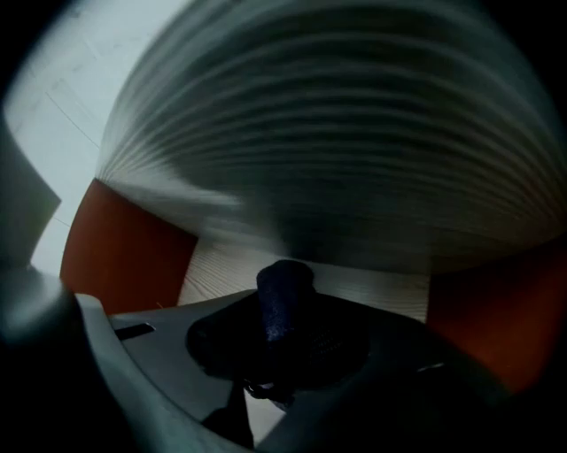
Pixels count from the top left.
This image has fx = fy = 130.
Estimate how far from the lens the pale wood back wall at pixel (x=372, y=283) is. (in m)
The camera is 0.096 metres from the pale wood back wall at pixel (x=372, y=283).
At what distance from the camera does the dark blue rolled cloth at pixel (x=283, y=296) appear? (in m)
0.086 metres, roughly.
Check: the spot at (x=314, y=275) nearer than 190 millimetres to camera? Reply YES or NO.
YES
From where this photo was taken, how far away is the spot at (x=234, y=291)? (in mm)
About 119 millimetres.
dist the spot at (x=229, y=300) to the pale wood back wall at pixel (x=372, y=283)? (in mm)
114 millimetres
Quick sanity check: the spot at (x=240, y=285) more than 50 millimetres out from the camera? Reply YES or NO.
YES
